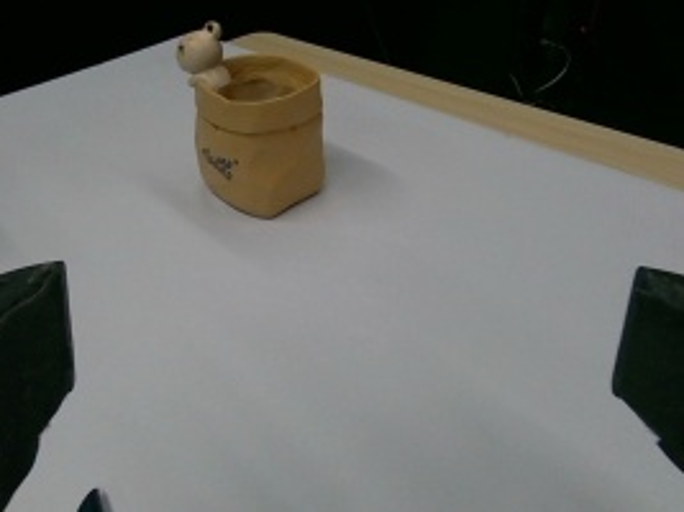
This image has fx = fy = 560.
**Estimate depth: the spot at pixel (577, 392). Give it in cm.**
23.9 cm

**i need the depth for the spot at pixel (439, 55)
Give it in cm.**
152.8 cm

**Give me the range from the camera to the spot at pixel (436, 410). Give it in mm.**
234 mm

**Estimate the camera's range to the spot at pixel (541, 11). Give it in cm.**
145.5 cm

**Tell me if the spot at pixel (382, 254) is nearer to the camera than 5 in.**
Nope

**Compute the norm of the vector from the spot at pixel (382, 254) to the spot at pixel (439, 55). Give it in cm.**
135.8 cm

